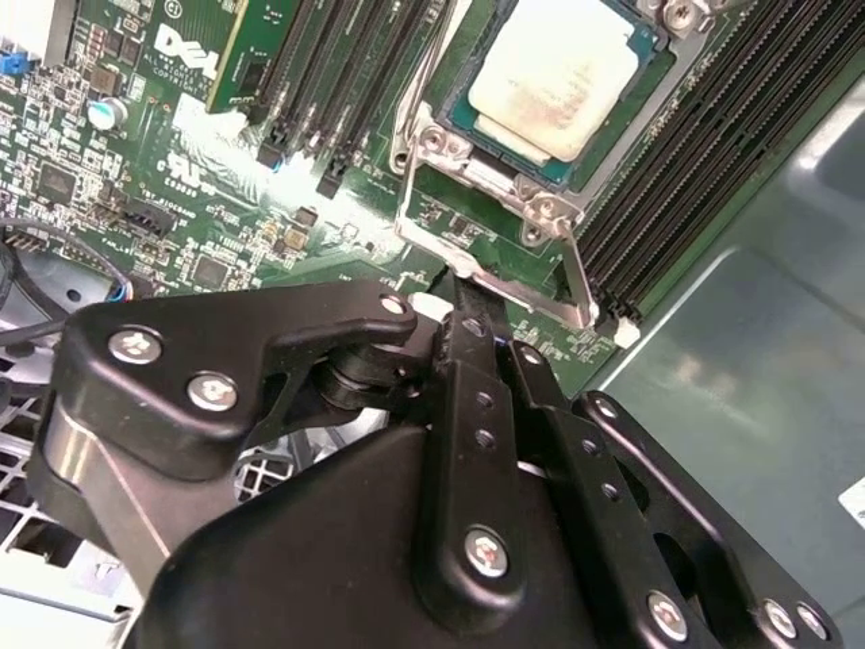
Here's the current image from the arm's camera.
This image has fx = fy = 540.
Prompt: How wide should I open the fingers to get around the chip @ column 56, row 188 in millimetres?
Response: Around 11 mm.

